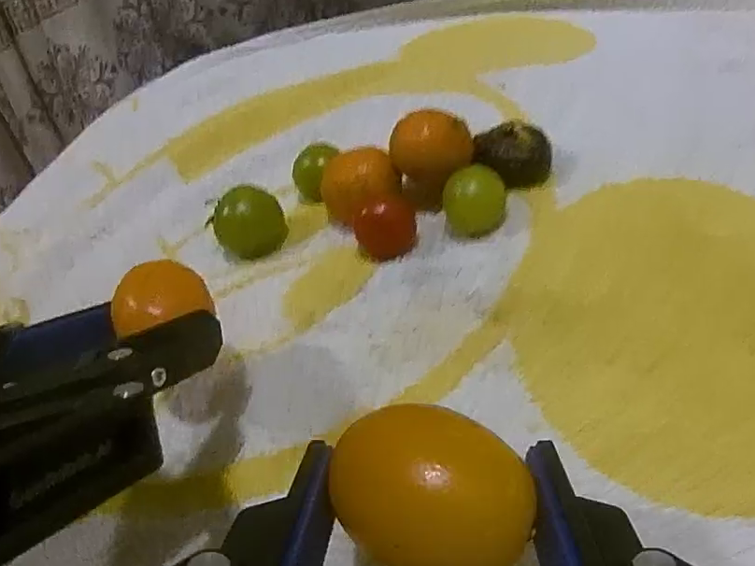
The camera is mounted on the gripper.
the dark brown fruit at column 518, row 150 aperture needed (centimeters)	3.6
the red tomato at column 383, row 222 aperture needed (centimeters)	2.7
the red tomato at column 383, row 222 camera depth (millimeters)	238
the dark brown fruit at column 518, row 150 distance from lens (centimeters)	25.3
